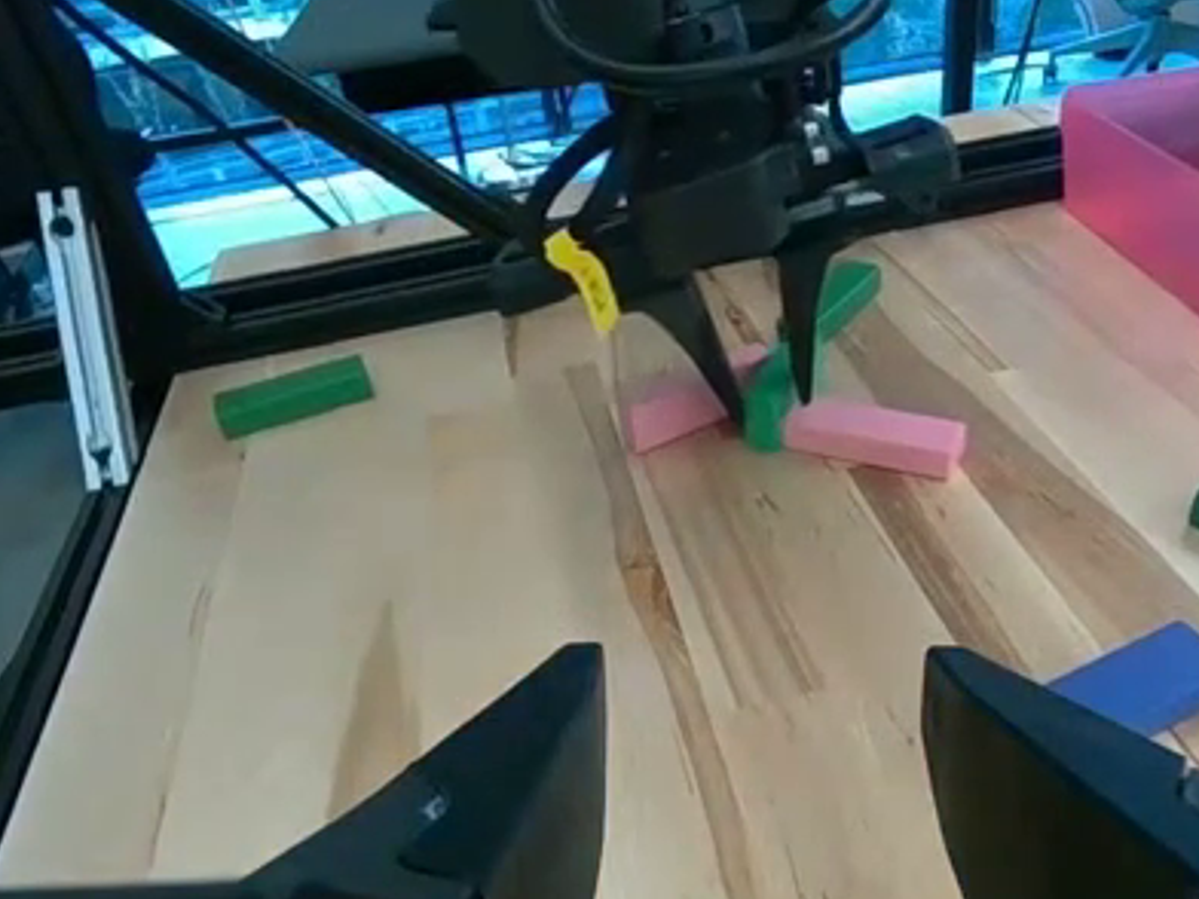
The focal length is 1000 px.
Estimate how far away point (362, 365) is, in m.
0.510
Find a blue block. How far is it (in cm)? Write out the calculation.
Location: (1154, 683)
Opposite edges: (1128, 646), (1168, 725)
Size in pixels = sqrt((1168 - 1128)^2 + (725 - 646)^2) = 89 px
Physical size ≈ 2.6 cm
Depth = focal length * physical size / size in pixels = 1000 * 2.6 / 89 = 29.2 cm
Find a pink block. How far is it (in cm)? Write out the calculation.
Location: (870, 435)
Opposite edges: (787, 419), (961, 452)
Size in pixels = sqrt((961 - 787)^2 + (452 - 419)^2) = 177 px
Physical size ≈ 7.5 cm
Depth = focal length * physical size / size in pixels = 1000 * 7.5 / 177 = 42.4 cm
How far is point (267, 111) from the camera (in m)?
0.494
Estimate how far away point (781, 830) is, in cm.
28.8
